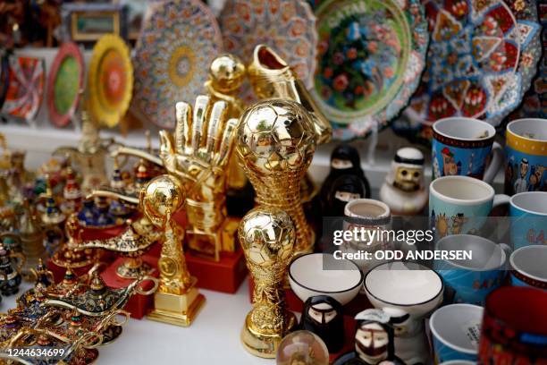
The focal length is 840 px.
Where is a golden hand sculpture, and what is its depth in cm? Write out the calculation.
Location: (201, 167)
Endpoints: (197, 97), (205, 253)
Span in pixels = √((205 - 197)² + (253 - 97)²) = 156 px
Real span ≈ 20.9 cm
Depth = focal length × real span / span in pixels = 840 × 20.9 / 156 = 112.5 cm
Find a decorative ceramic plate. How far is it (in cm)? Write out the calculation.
Location: (110, 80)
Endpoints: (107, 126), (112, 34)
Span in pixels = √((112 - 107)² + (126 - 34)²) = 92 px
Real span ≈ 15.4 cm
Depth = focal length × real span / span in pixels = 840 × 15.4 / 92 = 140.6 cm
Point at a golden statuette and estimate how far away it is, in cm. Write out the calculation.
Location: (279, 158)
Endpoints: (266, 101), (298, 253)
Span in pixels = √((298 - 266)² + (253 - 101)²) = 155 px
Real span ≈ 18.9 cm
Depth = focal length × real span / span in pixels = 840 × 18.9 / 155 = 102.4 cm
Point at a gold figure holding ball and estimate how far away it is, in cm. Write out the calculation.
Location: (171, 258)
Endpoints: (160, 176), (180, 325)
Span in pixels = √((180 - 160)² + (325 - 176)²) = 150 px
Real span ≈ 19.5 cm
Depth = focal length × real span / span in pixels = 840 × 19.5 / 150 = 109.2 cm
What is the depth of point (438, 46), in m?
1.257
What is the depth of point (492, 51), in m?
1.225
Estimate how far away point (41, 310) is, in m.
1.053
